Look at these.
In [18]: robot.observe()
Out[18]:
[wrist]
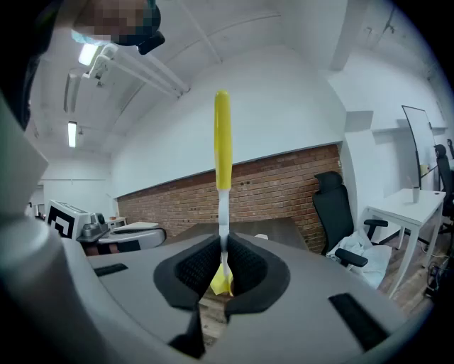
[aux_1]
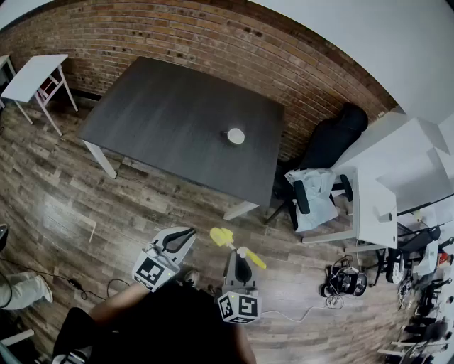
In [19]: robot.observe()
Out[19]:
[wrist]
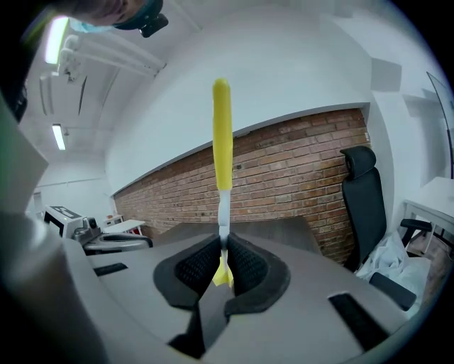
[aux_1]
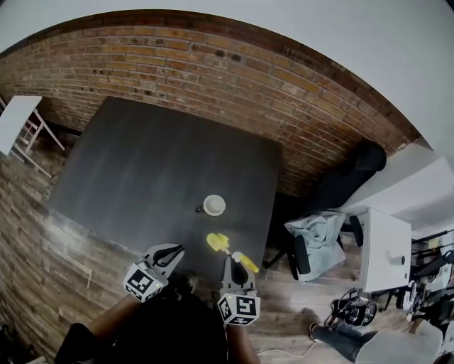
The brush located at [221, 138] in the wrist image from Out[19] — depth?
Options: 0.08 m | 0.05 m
0.08 m
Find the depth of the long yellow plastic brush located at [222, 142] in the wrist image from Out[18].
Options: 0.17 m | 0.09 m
0.09 m
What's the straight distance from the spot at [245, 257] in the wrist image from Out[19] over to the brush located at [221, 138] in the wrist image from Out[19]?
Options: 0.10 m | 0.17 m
0.10 m
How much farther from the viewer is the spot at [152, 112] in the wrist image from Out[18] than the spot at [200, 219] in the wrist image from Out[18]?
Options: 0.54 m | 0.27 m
0.27 m
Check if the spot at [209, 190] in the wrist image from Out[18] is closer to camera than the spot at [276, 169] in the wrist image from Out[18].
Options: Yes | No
No
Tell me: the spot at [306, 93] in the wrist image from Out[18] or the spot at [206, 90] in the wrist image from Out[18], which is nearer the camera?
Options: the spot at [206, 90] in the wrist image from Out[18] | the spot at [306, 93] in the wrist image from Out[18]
the spot at [306, 93] in the wrist image from Out[18]
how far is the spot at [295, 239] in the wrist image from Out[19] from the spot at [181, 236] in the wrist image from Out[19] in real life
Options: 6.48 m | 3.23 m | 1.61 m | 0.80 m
0.80 m
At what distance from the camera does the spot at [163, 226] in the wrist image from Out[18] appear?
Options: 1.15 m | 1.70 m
1.70 m
